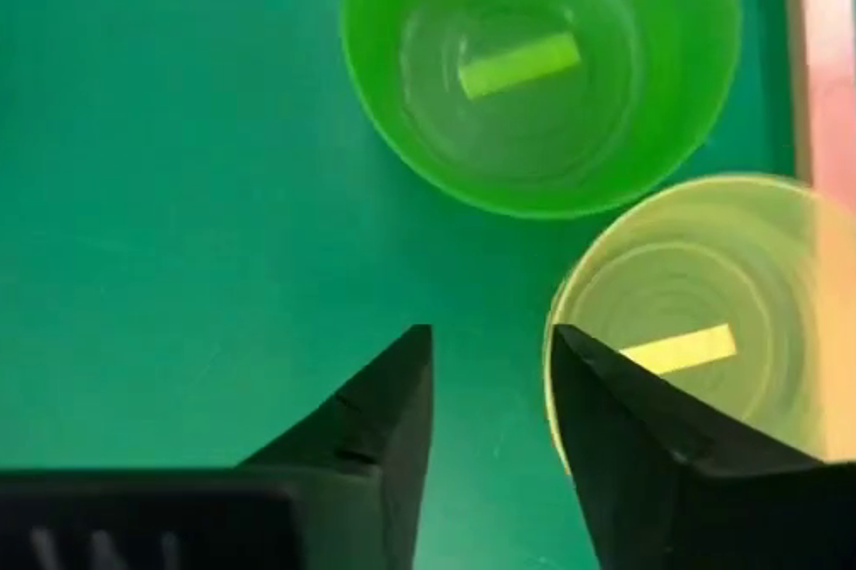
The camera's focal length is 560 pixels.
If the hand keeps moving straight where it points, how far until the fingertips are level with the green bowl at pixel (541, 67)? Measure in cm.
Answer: About 12.1 cm
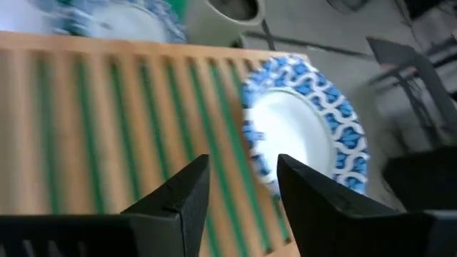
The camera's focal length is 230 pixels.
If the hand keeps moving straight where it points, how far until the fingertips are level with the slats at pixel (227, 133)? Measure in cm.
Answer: About 14.6 cm
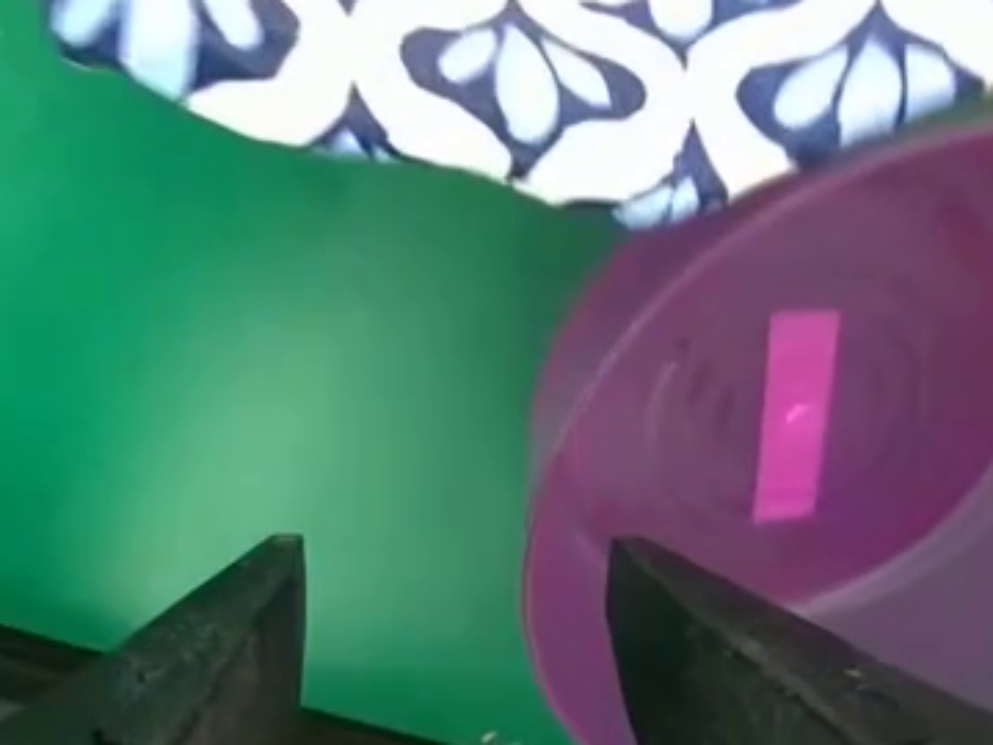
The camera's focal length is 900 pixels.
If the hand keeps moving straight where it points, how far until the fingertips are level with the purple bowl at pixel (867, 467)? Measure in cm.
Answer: About 5.5 cm
